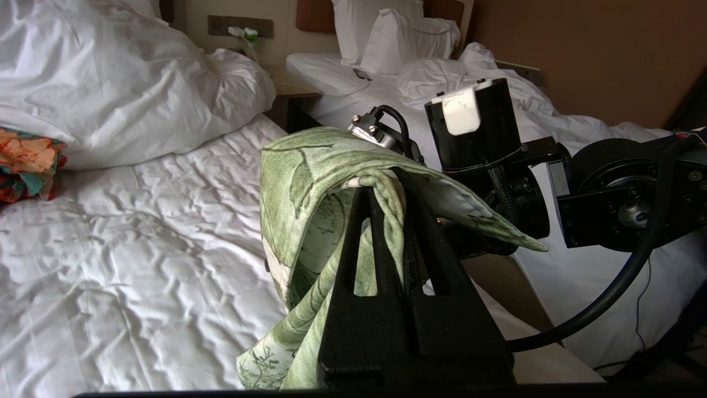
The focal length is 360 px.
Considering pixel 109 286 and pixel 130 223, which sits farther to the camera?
pixel 130 223

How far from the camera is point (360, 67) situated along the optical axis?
1.95 meters

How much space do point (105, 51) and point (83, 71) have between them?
2.51 inches

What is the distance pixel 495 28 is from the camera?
7.308 feet

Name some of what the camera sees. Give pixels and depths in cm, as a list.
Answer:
- orange floral garment (27, 162): 66.4 cm
- bed (121, 249): 63.3 cm

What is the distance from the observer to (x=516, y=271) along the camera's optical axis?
121.6 centimetres

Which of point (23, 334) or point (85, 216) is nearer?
point (23, 334)

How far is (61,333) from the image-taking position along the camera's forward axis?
0.49 m

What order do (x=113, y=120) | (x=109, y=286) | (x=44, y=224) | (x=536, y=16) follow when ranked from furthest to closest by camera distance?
1. (x=536, y=16)
2. (x=113, y=120)
3. (x=44, y=224)
4. (x=109, y=286)

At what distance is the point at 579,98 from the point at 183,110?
202.8cm

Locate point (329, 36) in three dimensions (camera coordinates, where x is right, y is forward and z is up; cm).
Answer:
(-13.1, 215.5, 103.1)

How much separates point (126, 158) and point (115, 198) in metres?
0.13

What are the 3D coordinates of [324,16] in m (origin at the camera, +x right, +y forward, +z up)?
(-0.155, 2.072, 1.106)

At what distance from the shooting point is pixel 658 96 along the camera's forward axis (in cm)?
169.2

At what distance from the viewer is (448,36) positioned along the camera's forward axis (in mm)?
2131

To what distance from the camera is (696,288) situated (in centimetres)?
97.2

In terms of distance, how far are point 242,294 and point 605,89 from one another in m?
2.11

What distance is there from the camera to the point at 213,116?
961mm
